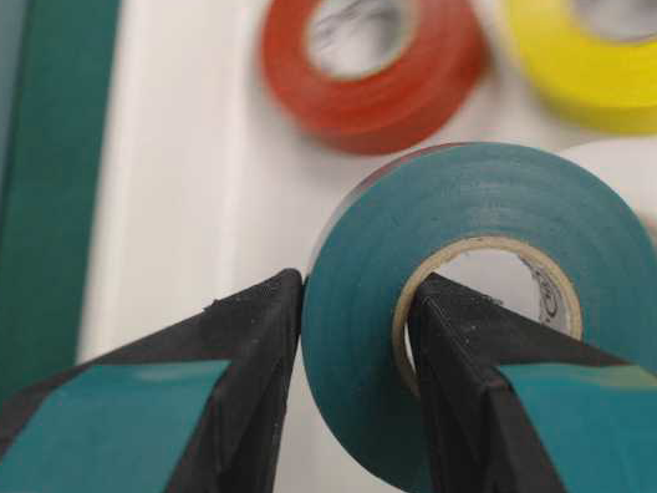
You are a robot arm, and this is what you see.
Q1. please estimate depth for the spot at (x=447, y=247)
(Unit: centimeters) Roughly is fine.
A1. About 13 centimeters from the camera.

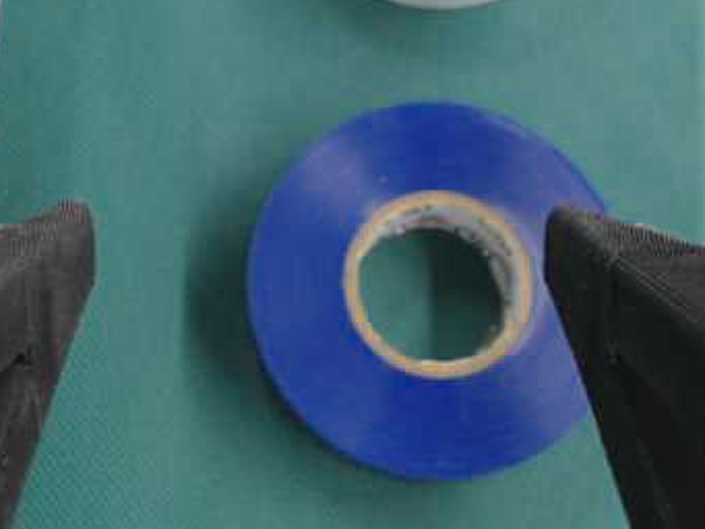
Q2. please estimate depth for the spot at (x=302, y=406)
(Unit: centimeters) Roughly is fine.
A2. About 25 centimeters from the camera.

